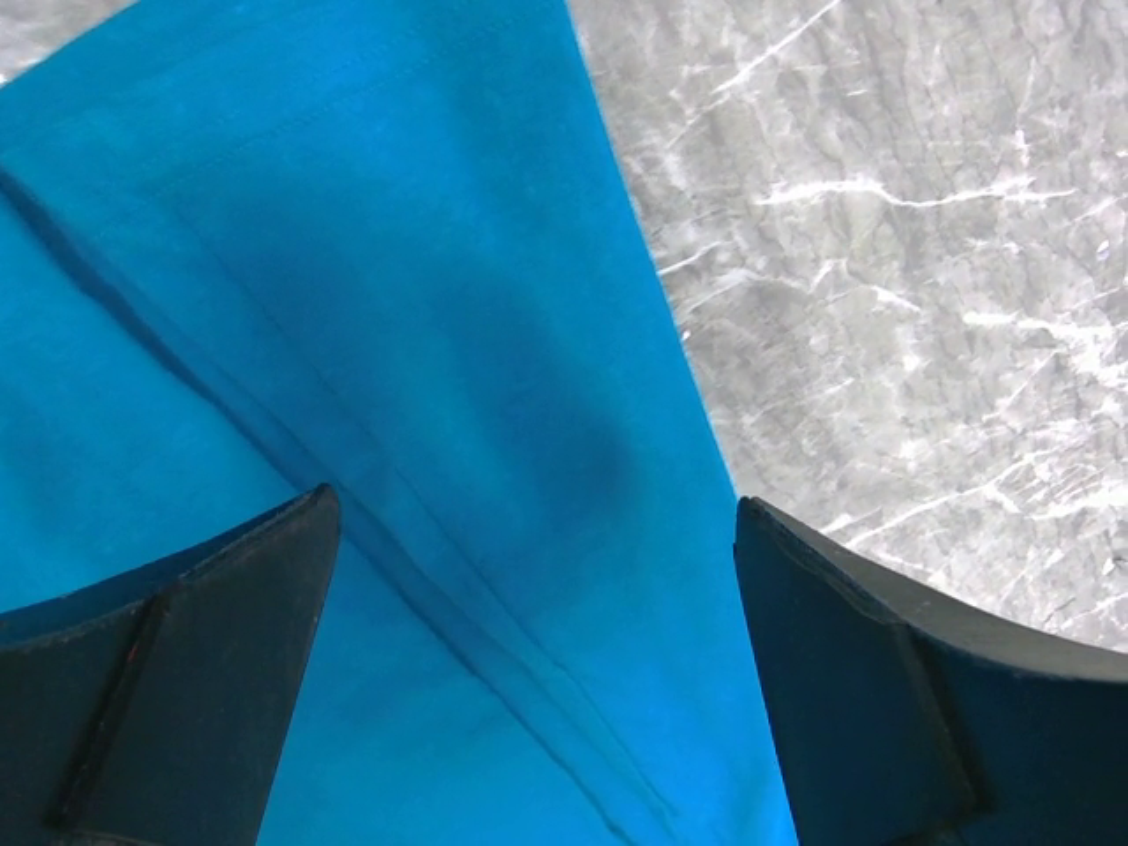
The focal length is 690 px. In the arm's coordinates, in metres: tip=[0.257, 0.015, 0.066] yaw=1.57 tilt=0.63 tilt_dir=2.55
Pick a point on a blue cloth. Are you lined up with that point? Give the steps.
Blue cloth: at (323, 242)
Going straight down, the gripper lands at: (470, 423)
Error right in the picture ≈ -0.035 m
Error up in the picture ≈ 0.051 m
Picture right, in the arm's axes = (cos(yaw), sin(yaw)) = (cos(1.57), sin(1.57)) = (0.001, 1.000)
Picture up, in the arm's axes = (-sin(yaw), cos(yaw)) = (-1.000, 0.001)
Move = error right · picture right + error up · picture up = -0.035 · (0.001, 1.000) + 0.051 · (-1.000, 0.001) = (-0.051, -0.035) m
Goal = tip + move = (0.257, 0.015) + (-0.051, -0.035) = (0.206, -0.020) m
Distance to move = √((-0.051)² + (-0.035)²) = 0.062 m
Lined up (within 0.02 m)? 0.062 ≥ 0.02, so no
